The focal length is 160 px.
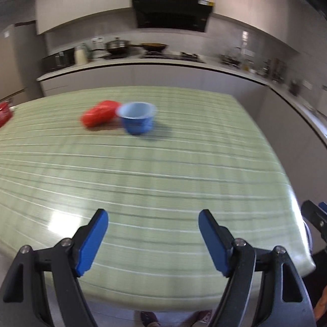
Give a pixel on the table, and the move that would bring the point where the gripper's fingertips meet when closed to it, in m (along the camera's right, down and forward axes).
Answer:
(155, 176), offset (-0.003, -0.018, 0.152)

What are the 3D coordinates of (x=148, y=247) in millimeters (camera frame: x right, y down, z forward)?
(-19, 119, 192)

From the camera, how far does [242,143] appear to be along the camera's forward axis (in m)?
0.368

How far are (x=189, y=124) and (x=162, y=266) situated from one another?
34.4 centimetres

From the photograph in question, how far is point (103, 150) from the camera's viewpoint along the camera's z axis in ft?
1.037

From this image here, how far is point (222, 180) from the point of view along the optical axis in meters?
0.283

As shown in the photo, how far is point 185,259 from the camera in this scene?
0.184 m

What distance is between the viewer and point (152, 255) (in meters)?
0.185

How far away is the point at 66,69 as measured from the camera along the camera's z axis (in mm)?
1370

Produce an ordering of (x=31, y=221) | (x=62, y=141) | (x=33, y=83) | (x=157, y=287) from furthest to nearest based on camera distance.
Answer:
(x=33, y=83) → (x=62, y=141) → (x=31, y=221) → (x=157, y=287)

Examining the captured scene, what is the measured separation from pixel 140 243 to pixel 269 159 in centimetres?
36.6

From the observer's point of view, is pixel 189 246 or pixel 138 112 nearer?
pixel 189 246

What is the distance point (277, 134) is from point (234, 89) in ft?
2.359

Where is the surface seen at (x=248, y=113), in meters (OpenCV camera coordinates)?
(1.164, -0.677, 1.782)

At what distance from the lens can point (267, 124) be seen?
1.573 metres

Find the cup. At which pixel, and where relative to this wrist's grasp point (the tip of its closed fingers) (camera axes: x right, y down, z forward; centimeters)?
(138,121), offset (-4.3, -13.5, 19.5)

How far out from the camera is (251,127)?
0.436 metres

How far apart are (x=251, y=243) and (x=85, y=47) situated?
2177 mm

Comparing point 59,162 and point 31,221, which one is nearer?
point 31,221
